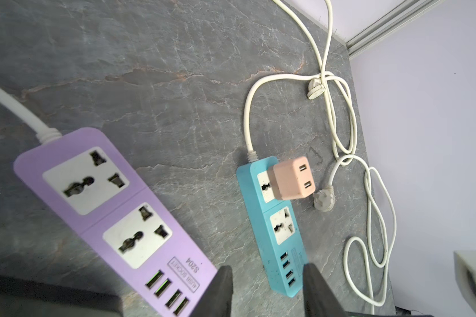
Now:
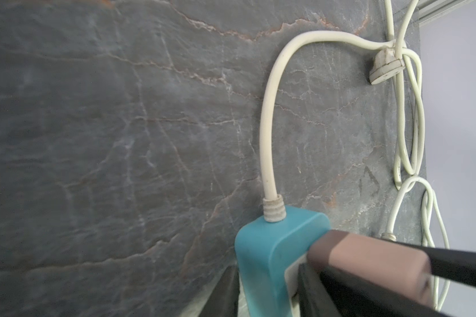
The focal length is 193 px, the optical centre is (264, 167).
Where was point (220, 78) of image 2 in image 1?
[224, 102]
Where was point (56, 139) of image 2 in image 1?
[174, 125]
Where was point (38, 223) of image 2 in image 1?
[171, 152]
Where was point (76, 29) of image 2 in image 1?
[177, 89]
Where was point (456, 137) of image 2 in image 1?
[386, 130]
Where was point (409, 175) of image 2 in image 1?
[345, 154]
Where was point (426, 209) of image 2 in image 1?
[367, 179]
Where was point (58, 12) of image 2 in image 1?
[172, 85]
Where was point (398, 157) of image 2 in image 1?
[334, 141]
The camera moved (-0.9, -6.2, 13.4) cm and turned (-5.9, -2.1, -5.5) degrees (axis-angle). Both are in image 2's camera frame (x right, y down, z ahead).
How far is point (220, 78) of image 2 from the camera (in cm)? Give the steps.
Match in image 1: (224, 102)
Lens distortion: small, but non-square pixels can throw off triangulation
Depth by eye: about 10.8 cm
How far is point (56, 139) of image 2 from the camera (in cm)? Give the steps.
Match in image 1: (174, 125)
Lens distortion: small
With the camera's turn undone = (174, 125) rotated by (5.9, 2.1, 5.5) degrees = (185, 96)
Shift in x = 185 - 56 = 129 px
Pixels from centre = 185 - 264 = -79 px
Depth = (focal length * move right - pixels from centre * move ahead) / shift = (193 * (-0.9) - (-79) * 13.4) / 129 = (-173.7 - (-1058.6)) / 129 = 884.9 / 129 = 6.9 cm
